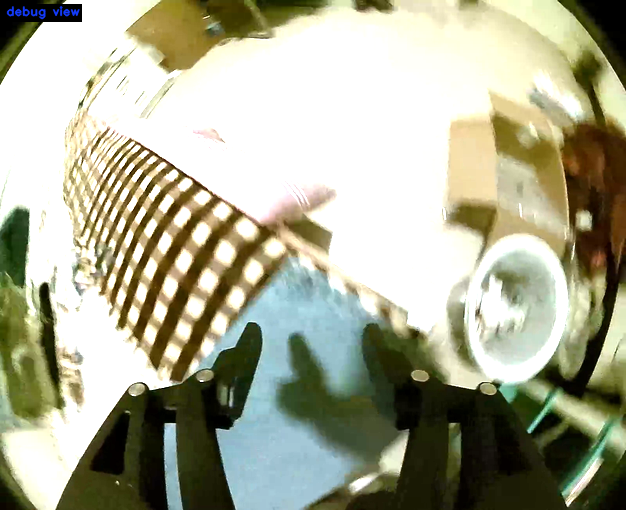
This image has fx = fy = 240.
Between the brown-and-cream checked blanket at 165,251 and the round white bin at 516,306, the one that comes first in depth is the brown-and-cream checked blanket.
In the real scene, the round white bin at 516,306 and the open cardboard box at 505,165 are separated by 18.0 inches, point to point.
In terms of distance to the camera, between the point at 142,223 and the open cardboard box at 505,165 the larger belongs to the open cardboard box at 505,165.
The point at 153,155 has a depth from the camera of 9.4 inches.
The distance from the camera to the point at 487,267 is 14.0 inches.
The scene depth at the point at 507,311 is 16.8 inches.
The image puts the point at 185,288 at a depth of 7.8 inches.
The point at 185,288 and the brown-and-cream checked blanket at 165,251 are 1.7 inches apart.
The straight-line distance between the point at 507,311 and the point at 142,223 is 27.7 inches.
